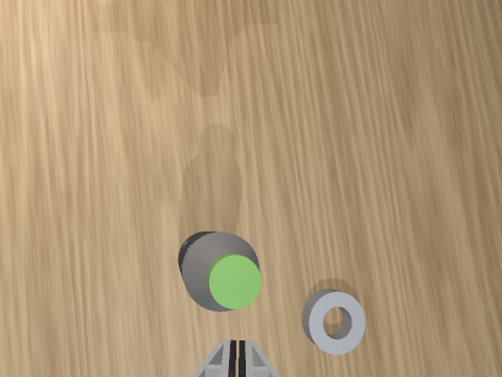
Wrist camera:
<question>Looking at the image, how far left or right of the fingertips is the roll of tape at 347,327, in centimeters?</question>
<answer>right 11.0 centimeters</answer>
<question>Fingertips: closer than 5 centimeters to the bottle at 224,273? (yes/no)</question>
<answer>no</answer>
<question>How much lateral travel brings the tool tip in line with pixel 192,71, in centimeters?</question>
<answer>left 5.2 centimeters</answer>
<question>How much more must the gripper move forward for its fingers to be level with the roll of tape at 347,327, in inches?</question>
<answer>roughly 8.8 inches</answer>
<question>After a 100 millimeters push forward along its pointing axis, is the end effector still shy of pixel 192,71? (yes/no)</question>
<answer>yes</answer>
